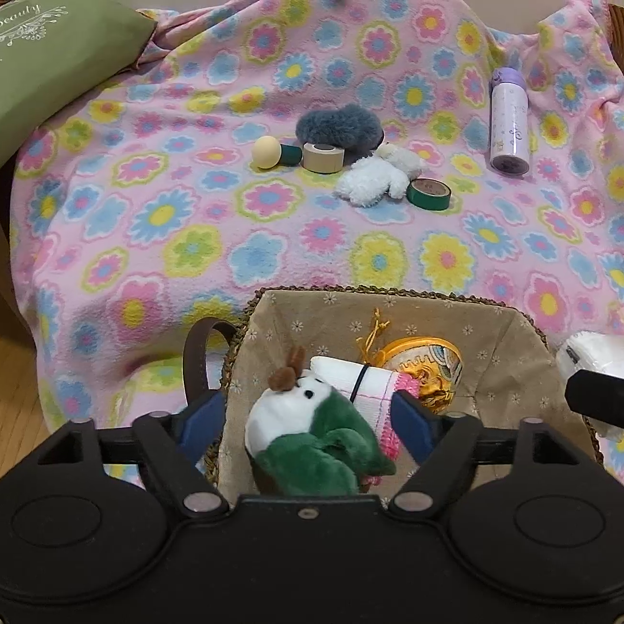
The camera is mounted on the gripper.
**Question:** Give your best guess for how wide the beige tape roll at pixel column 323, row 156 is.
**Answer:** 4.8 centimetres.

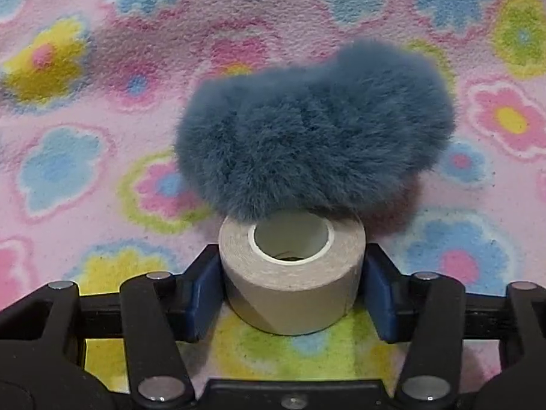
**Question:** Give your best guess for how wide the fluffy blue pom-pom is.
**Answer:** 5.2 centimetres.

